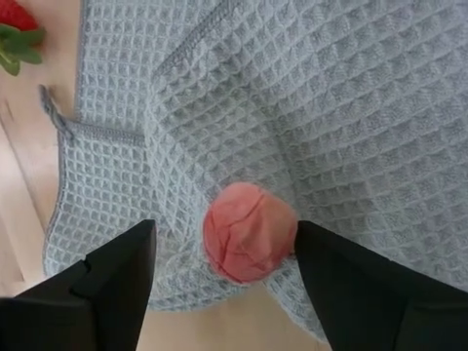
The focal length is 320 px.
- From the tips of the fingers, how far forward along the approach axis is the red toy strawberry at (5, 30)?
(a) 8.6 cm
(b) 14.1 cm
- (a)
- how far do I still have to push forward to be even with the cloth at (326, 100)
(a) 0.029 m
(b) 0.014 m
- (a)
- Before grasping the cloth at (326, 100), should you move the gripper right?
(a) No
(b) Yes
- (b)
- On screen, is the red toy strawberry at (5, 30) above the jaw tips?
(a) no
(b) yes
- (b)
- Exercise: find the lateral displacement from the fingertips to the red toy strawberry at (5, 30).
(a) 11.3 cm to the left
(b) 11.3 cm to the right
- (a)
